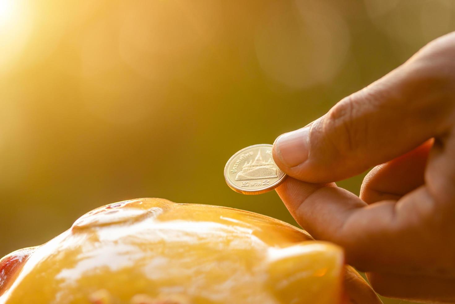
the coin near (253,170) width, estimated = 21 mm
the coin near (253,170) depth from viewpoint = 195 mm
